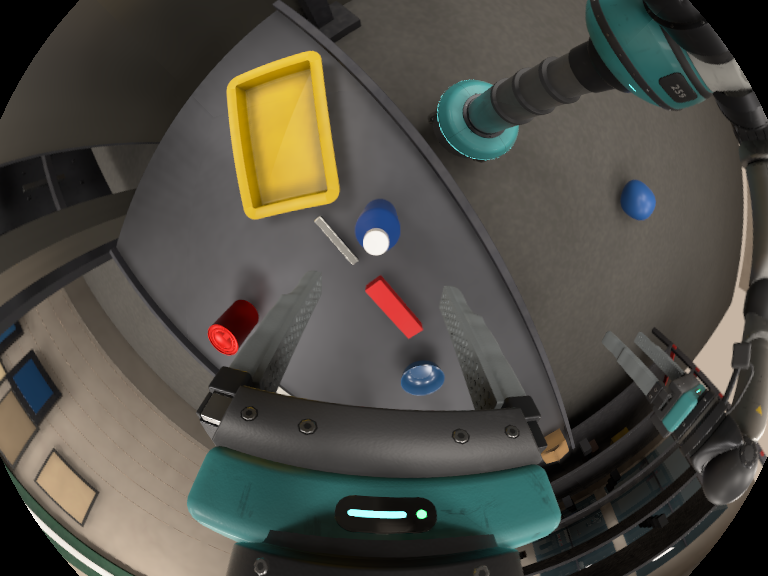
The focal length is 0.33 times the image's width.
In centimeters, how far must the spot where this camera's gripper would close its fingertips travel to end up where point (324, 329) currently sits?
51.8

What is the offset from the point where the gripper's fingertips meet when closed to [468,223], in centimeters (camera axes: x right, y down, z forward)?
(18.9, -14.5, 36.1)

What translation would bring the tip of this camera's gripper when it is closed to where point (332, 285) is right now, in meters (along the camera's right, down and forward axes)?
(-0.122, -0.007, 0.427)

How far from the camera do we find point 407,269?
57.7cm

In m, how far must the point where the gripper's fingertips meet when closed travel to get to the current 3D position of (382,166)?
0.401

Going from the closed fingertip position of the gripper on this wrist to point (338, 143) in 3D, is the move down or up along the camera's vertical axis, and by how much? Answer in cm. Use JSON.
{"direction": "up", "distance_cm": 30.0}

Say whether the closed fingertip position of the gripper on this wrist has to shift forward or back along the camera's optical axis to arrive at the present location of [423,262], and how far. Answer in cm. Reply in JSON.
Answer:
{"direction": "forward", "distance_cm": 40.1}

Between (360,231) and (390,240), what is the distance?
0.147 ft

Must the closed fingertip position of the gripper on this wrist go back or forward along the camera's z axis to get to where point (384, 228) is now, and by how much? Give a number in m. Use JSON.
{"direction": "forward", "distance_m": 0.166}

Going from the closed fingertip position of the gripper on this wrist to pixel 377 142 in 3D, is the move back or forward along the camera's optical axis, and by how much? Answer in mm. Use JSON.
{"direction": "forward", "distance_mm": 290}

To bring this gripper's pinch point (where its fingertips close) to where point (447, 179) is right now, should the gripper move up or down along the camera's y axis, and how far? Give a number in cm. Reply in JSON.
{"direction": "up", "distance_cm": 21.8}

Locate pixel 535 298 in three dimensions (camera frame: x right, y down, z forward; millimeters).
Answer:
(1070, 74, 1565)

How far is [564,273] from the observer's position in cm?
148.0

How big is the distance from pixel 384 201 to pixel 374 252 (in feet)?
0.634

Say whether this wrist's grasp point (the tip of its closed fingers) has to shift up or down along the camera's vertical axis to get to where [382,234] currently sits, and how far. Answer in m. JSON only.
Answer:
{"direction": "up", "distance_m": 0.066}

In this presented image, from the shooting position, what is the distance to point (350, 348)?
67.6 cm

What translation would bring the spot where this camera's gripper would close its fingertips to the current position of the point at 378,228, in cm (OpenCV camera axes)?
(-0.6, -7.6, 14.6)

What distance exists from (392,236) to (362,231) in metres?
0.043

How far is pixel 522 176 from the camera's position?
1226 millimetres

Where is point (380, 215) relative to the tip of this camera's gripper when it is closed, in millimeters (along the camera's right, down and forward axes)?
(-4, -103, 179)
